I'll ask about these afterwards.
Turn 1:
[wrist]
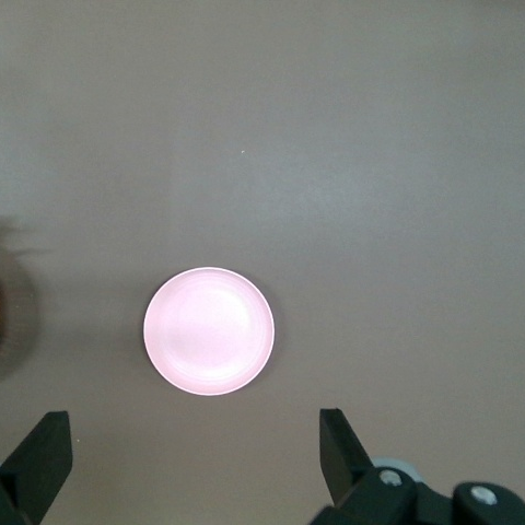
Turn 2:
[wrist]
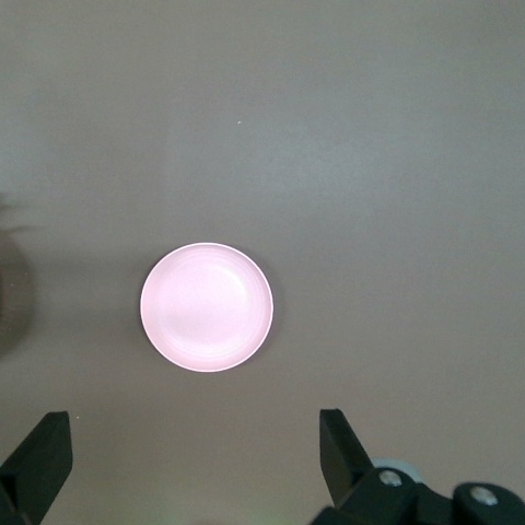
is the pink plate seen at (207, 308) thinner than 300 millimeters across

Yes.

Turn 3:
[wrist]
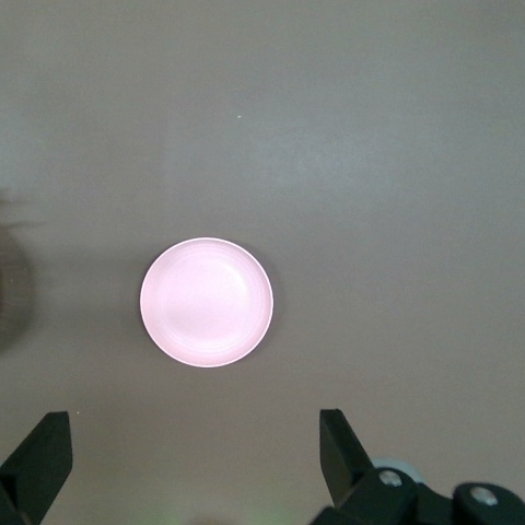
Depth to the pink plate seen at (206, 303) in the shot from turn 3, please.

Approximately 643 millimeters.

